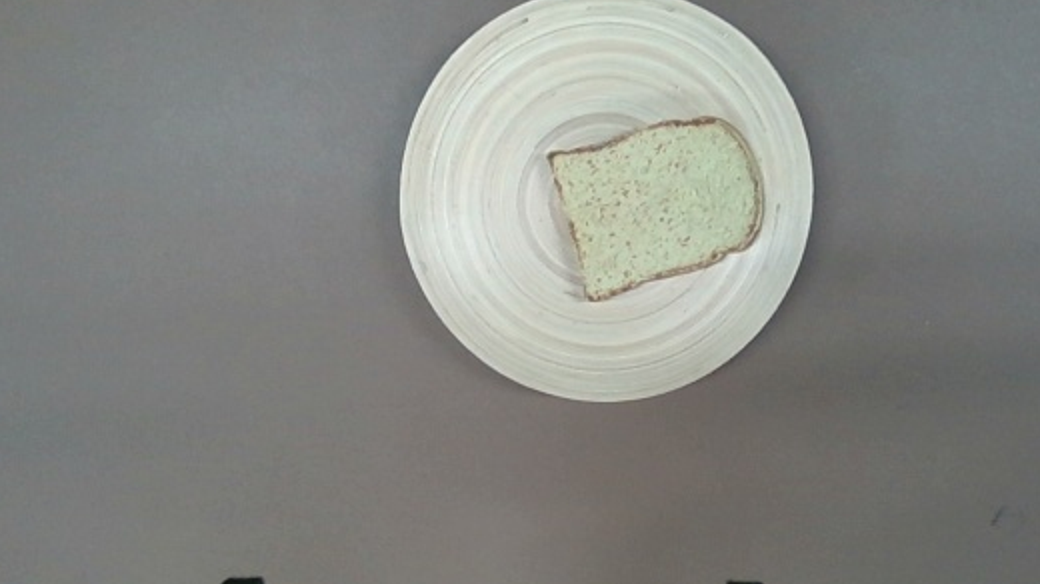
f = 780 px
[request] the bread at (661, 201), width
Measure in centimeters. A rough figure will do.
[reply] Probably around 14 centimeters.
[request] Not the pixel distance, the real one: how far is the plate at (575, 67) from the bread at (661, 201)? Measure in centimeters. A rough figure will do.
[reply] 12 centimeters
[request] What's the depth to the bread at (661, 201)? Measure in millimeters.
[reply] The depth is 578 millimeters.
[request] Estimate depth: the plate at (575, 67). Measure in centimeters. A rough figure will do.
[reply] Estimated at 57 centimeters.
